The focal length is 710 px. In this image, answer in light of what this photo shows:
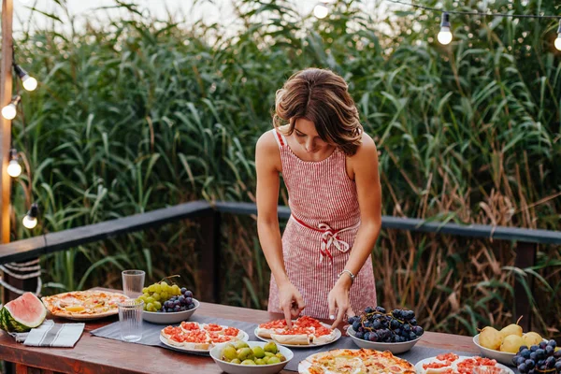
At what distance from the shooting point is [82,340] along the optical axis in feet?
7.45

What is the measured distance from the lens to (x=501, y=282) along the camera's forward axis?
12.1 feet

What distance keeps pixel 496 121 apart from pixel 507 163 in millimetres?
236

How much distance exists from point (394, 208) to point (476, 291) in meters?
0.65

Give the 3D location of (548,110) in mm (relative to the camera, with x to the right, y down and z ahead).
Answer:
(1447, -412, 3852)

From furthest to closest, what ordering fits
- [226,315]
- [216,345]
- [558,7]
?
[558,7], [226,315], [216,345]

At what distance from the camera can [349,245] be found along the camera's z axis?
2762 millimetres

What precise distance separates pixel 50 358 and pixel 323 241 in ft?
3.61

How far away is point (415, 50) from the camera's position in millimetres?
4066

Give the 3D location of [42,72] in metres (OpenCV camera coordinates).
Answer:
(-1.53, -0.74, 4.59)

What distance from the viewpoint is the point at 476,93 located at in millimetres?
3955

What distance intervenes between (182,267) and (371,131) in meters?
1.53

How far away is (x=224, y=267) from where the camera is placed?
15.1ft

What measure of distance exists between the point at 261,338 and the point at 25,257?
4.37ft

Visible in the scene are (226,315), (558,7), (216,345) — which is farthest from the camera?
(558,7)

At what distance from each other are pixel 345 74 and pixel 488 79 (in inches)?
32.9

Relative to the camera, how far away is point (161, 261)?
4.56 meters

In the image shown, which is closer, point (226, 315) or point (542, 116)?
point (226, 315)

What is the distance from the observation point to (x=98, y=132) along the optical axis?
4.46m

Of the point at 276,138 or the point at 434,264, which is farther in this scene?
the point at 434,264

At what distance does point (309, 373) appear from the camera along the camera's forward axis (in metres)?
1.91

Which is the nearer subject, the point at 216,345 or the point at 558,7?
the point at 216,345

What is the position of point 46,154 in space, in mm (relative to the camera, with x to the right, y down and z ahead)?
(-1437, -198, 4375)
